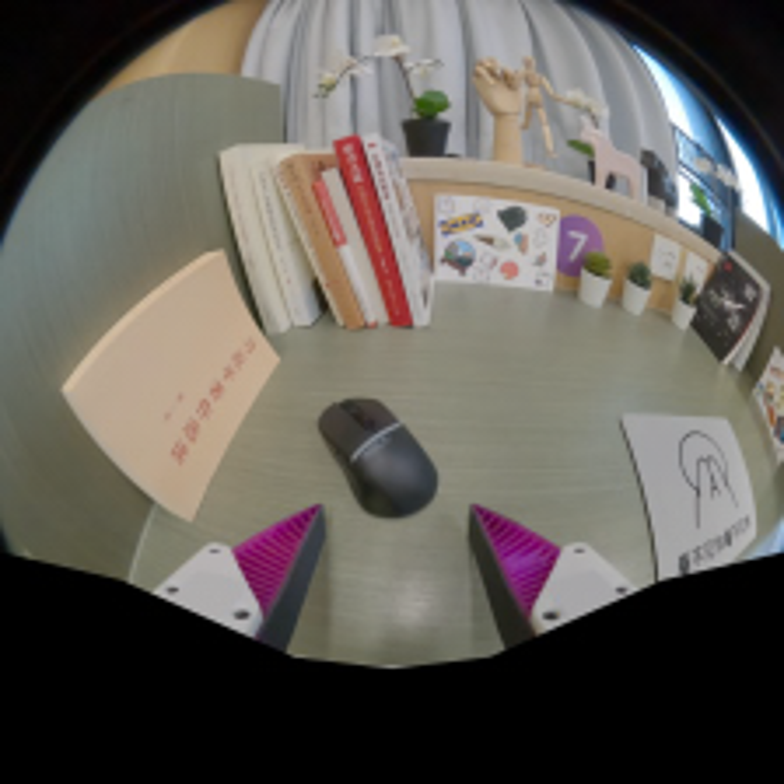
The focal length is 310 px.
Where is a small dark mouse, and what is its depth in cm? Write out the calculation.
Pixel: (386, 470)
Edge pixels: (347, 473), (412, 438)
Span in pixels = sqrt((412 - 347)^2 + (473 - 438)^2) = 74 px
Real span ≈ 4.9 cm
Distance from the camera = focal length * real span / span in pixels = 310 * 4.9 / 74 = 20.5 cm
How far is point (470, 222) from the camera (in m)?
0.41
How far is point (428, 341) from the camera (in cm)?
35.0
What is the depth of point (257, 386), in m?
0.30
